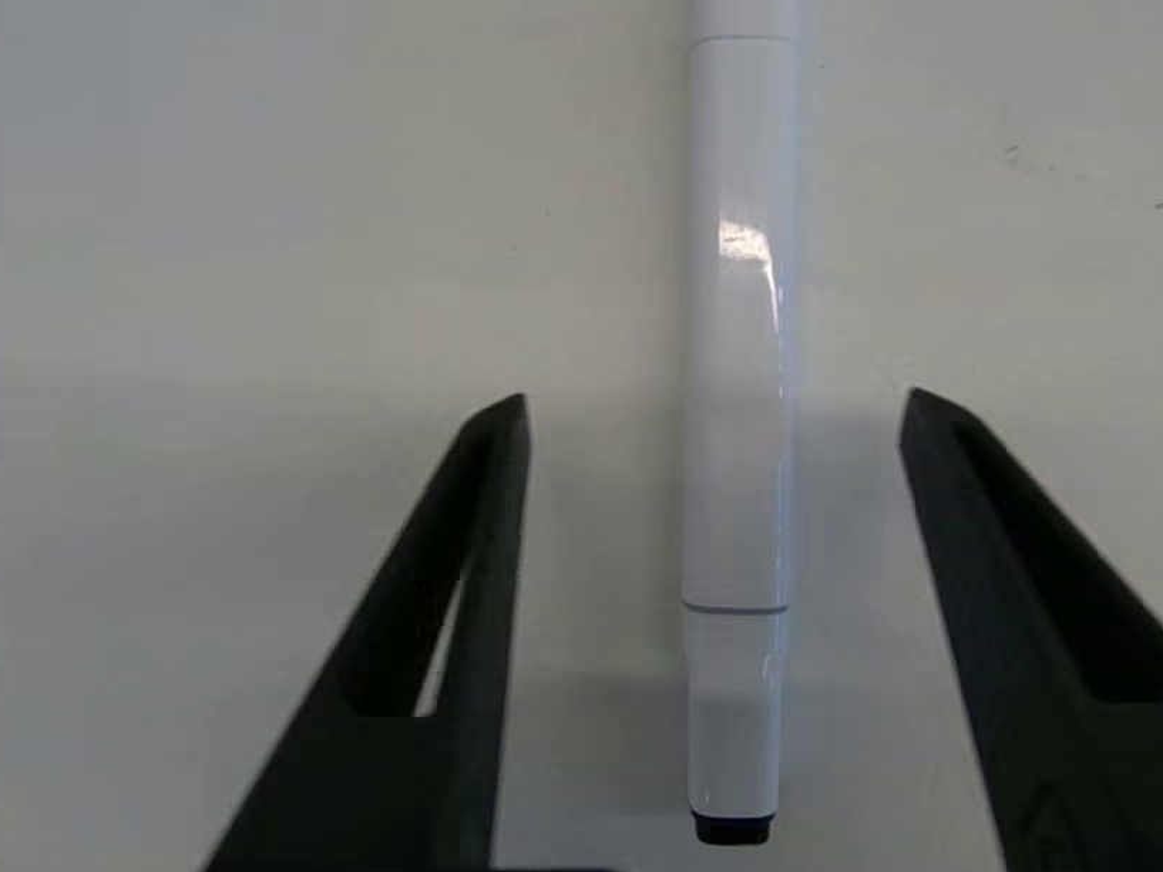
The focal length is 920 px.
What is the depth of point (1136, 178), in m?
0.144
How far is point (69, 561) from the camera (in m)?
0.154
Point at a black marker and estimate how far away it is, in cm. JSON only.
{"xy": [738, 413], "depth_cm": 14.0}
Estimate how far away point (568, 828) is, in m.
0.153
